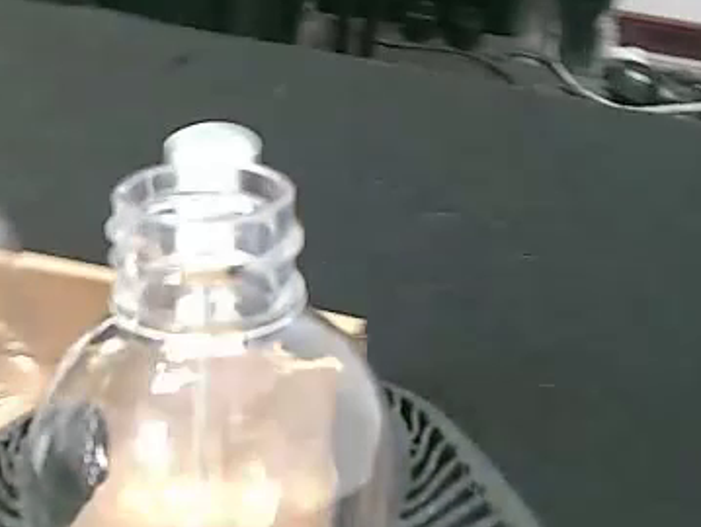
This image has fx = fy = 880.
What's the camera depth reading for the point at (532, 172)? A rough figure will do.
~15 inches
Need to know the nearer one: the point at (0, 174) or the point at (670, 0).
The point at (0, 174)
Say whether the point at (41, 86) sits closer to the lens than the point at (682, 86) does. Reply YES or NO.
YES
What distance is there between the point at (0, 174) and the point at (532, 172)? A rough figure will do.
~9 inches
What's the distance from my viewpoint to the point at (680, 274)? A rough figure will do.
~14 inches
